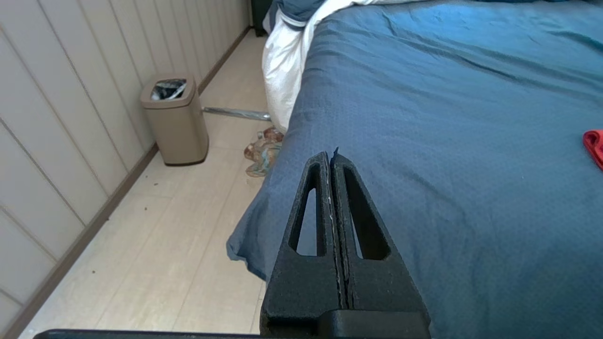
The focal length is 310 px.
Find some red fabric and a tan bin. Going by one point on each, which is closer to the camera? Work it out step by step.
Red fabric: pixel (593, 135), depth ≈ 40.6 cm
Tan bin: pixel (175, 114), depth ≈ 97.3 cm
Compare the depths: 40.6 < 97.3
Answer: red fabric
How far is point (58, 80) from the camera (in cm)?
74.7
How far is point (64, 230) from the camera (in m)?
0.817
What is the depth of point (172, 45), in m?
1.173
